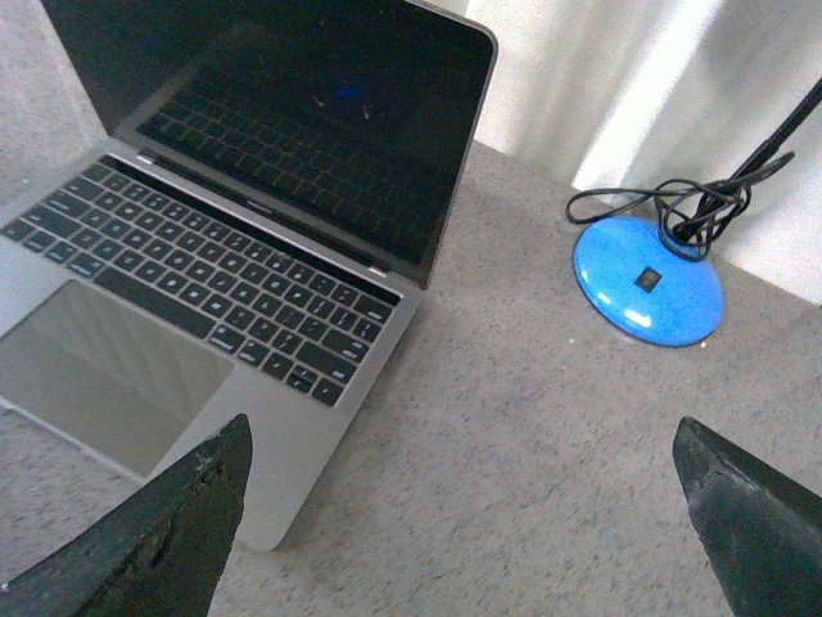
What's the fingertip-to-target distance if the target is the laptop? approx. 31.8 cm
